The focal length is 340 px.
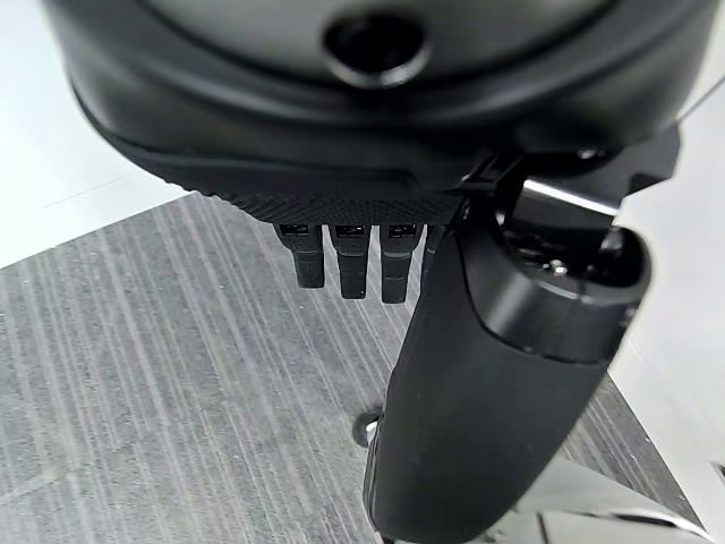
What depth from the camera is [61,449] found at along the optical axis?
0.534m

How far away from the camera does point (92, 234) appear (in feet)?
2.060

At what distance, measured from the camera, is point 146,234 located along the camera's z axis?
0.633 metres

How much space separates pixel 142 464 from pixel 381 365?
40.4 centimetres

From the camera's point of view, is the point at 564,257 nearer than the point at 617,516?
Yes

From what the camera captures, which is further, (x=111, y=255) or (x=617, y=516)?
(x=111, y=255)

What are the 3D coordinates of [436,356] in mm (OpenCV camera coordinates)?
(12, 14, 70)

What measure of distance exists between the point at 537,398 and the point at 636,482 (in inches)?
27.44

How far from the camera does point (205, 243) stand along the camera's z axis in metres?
0.635

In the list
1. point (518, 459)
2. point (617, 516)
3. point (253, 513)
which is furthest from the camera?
point (253, 513)

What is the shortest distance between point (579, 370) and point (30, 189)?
781mm

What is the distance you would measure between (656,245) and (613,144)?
49.6 cm

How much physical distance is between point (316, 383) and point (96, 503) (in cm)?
37.0

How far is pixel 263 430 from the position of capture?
22.17 inches

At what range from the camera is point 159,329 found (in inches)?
23.33

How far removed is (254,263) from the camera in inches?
24.82

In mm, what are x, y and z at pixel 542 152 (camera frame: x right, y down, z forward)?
(27, -22, 57)

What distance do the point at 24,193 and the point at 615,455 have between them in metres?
1.053

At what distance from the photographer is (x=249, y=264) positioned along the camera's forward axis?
2.065 feet

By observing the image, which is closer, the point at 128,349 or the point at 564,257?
the point at 564,257

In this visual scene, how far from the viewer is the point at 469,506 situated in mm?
84

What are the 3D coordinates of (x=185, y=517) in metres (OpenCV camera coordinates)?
(-0.301, 0.357, 0.530)

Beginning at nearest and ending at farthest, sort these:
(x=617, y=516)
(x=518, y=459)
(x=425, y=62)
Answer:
(x=425, y=62) → (x=518, y=459) → (x=617, y=516)
